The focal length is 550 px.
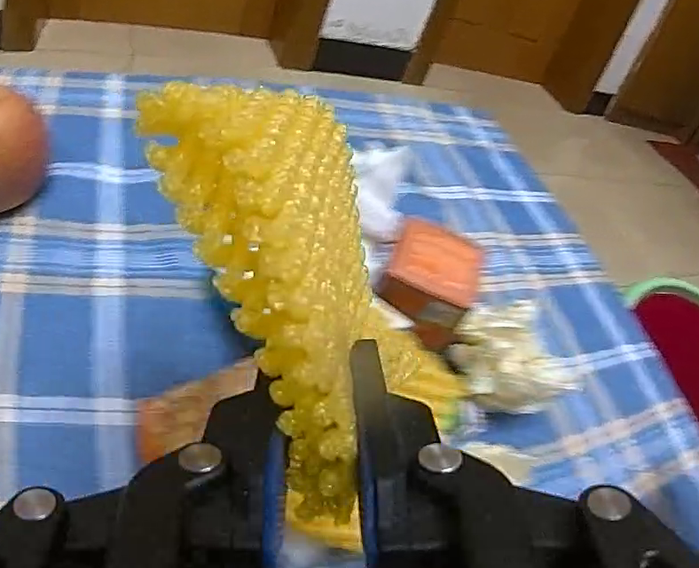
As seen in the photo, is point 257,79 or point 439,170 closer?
point 439,170

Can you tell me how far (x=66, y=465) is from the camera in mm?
181

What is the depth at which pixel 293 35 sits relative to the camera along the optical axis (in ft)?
5.142

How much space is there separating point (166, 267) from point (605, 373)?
259 mm

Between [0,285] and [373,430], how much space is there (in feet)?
0.699

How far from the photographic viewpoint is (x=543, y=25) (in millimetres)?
2061

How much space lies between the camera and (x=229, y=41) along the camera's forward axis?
164.8cm

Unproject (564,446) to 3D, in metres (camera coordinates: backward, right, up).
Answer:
(-0.261, 0.112, -0.087)

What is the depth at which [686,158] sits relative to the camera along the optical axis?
2.430 metres

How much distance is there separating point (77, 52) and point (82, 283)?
146.7cm

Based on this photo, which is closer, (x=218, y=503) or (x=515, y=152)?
(x=218, y=503)

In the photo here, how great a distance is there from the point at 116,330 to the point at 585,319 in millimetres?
277

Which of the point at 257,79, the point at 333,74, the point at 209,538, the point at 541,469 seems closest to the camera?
the point at 209,538

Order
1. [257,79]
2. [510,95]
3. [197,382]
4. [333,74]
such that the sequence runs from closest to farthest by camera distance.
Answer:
[197,382] < [257,79] < [333,74] < [510,95]

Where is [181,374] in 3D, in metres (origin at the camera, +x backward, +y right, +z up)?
(-0.226, -0.072, -0.040)

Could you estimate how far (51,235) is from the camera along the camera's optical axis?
0.247 meters

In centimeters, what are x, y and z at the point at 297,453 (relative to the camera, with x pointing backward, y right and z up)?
(-9.2, -0.9, -3.0)

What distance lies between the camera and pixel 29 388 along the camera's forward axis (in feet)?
0.639

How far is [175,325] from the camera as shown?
0.240 m

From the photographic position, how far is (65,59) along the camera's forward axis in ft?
4.320

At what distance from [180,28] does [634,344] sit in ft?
5.670

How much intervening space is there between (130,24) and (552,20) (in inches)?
67.78
